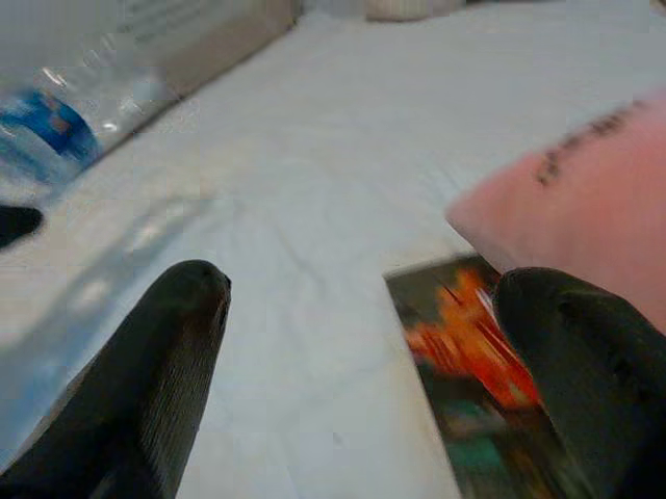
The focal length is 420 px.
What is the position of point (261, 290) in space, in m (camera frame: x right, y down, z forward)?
(-0.058, 0.034, 0.332)

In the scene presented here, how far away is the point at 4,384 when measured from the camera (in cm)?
30.6

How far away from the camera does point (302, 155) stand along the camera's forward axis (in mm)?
503

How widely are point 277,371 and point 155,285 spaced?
0.659ft

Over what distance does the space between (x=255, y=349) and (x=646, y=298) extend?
0.728 feet

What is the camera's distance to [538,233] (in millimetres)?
203

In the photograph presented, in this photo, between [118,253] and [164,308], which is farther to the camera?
[118,253]

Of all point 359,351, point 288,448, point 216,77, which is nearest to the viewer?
point 288,448

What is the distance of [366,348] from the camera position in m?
0.269

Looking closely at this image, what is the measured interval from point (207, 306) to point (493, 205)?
0.648 ft

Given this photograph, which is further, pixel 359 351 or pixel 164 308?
pixel 359 351

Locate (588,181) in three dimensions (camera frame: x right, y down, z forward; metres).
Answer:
(0.114, -0.030, 0.187)

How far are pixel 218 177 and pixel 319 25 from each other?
2.447 feet

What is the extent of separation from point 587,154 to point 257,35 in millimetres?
939

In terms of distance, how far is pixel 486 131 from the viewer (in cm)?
47.1

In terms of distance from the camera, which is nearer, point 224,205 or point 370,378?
point 370,378

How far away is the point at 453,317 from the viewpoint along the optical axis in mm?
265

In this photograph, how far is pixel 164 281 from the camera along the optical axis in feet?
0.279

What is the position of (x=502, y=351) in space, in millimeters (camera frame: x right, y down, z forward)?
(96, 60, 240)

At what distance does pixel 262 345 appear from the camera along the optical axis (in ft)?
0.950

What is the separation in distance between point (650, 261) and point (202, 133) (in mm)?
580

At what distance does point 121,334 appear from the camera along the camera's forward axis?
68mm

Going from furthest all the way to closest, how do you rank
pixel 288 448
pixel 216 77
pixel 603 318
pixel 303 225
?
1. pixel 216 77
2. pixel 303 225
3. pixel 288 448
4. pixel 603 318
